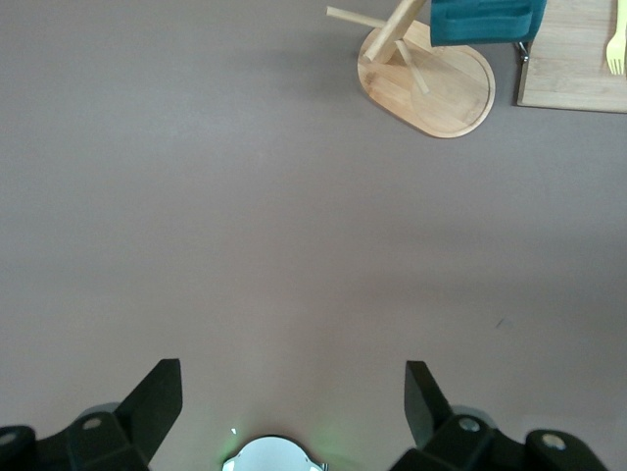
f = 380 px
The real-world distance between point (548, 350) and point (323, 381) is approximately 39.9 centimetres.
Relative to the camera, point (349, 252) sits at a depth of 63.5 centimetres.
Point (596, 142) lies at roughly 59.4 centimetres from the camera.
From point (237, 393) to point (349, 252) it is 33.0 centimetres.
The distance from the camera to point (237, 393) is 68.9 centimetres.
